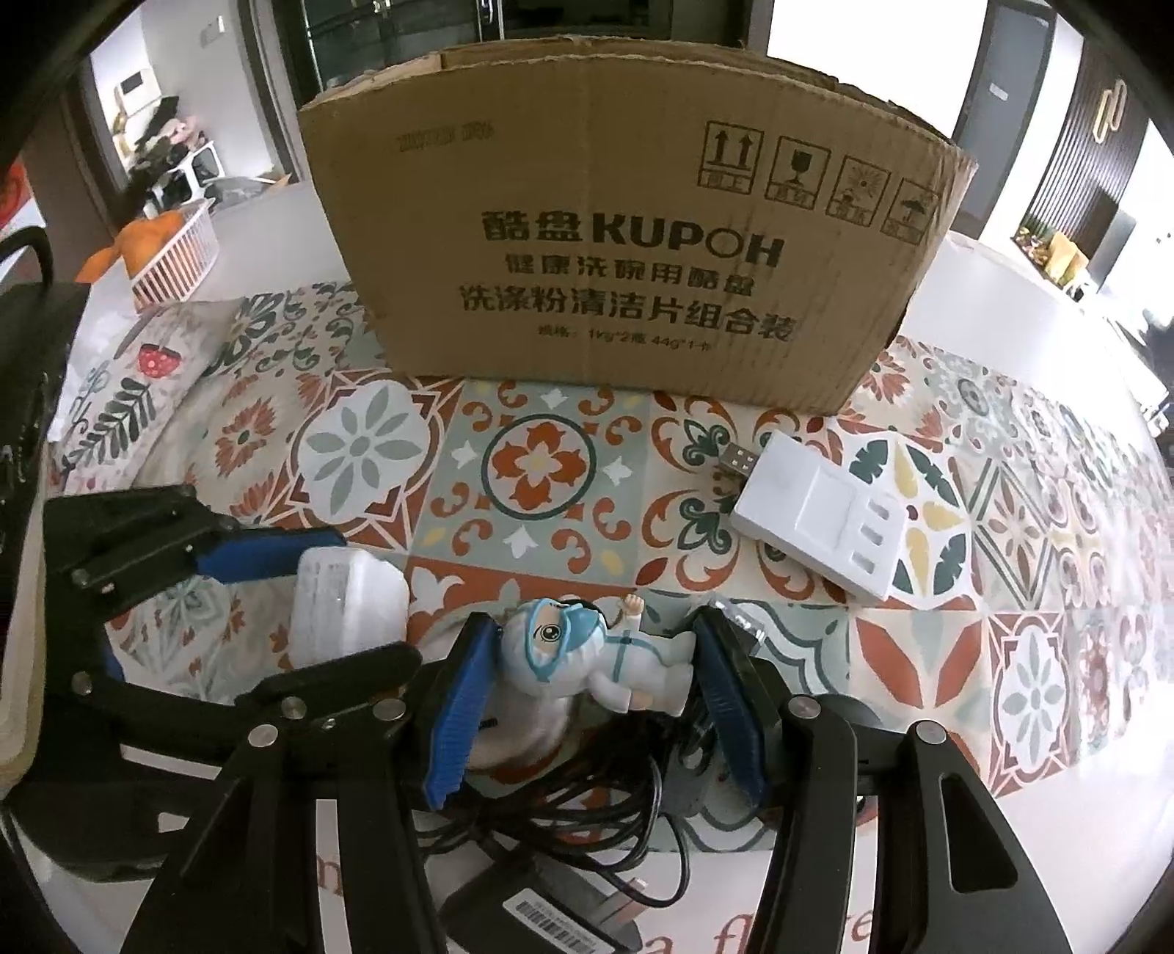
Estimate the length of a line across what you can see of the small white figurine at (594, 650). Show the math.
True size ≈ 4.9 cm
Opposite edges: (501, 643), (691, 658)
Size in pixels = √((691 - 501)² + (658 - 643)²) = 191 px
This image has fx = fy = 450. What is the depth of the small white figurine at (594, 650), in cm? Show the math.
Distance = focal length · true size / size in pixels = 450 · 4.9 / 191 = 11.5 cm
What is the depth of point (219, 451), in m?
0.205
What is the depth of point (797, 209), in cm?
11.0
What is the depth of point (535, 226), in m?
0.131
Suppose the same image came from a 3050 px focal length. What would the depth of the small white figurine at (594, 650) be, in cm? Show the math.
Distance = focal length · true size / size in pixels = 3050 · 4.9 / 191 = 78.2 cm
